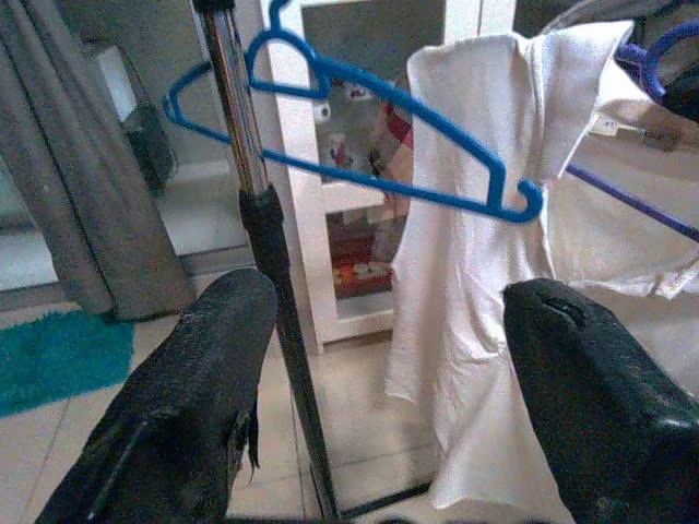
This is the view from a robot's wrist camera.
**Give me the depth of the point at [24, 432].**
around 982 millimetres

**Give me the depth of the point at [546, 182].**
around 356 millimetres

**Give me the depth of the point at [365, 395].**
around 1020 millimetres

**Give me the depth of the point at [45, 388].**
around 1071 millimetres

